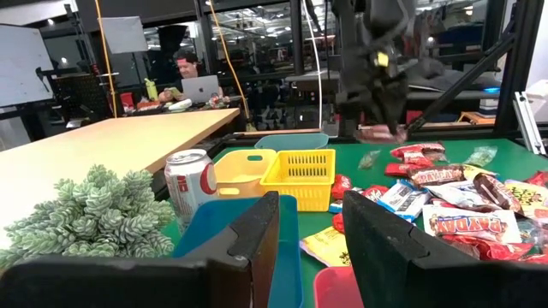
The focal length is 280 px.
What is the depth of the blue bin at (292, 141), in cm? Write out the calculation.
True size ~ 16.7 cm
Opposite edges: (255, 143), (328, 140)
Size in the image = sqrt((328 - 255)**2 + (143 - 140)**2) = 73 px
Depth = focal length * true size / size in the image = 280 * 16.7 / 73 = 64.1 cm
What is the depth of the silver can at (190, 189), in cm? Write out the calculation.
True size ~ 6.2 cm
Opposite edges: (170, 195), (216, 183)
Size in the image = sqrt((216 - 170)**2 + (195 - 183)**2) = 48 px
Depth = focal length * true size / size in the image = 280 * 6.2 / 48 = 36.2 cm
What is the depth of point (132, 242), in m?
0.267
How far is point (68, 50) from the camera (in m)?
2.839
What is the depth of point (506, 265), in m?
0.036
